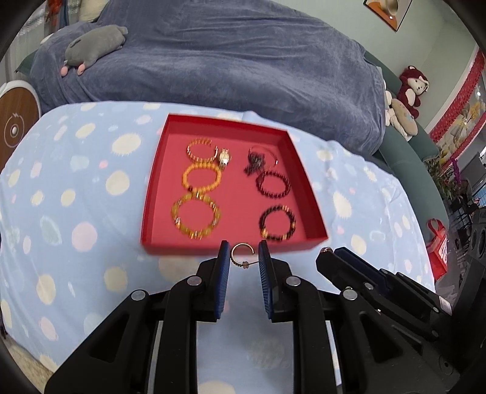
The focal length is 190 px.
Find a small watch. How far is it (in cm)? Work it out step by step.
Position in the image: (223, 158)
Edge pixels: (219, 167), (228, 149)
Apparent size = sqrt((228 - 219)^2 + (167 - 149)^2) = 20 px
True size: about 3.6 cm
Distance from the camera = focal length * true size / apparent size = 190 * 3.6 / 20 = 34.2 cm
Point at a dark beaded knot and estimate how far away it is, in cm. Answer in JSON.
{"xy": [264, 174], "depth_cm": 33.6}
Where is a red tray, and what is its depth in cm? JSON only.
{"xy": [238, 198], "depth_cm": 29.7}
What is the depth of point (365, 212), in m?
0.373
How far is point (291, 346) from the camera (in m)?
0.186
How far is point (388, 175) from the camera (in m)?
0.530
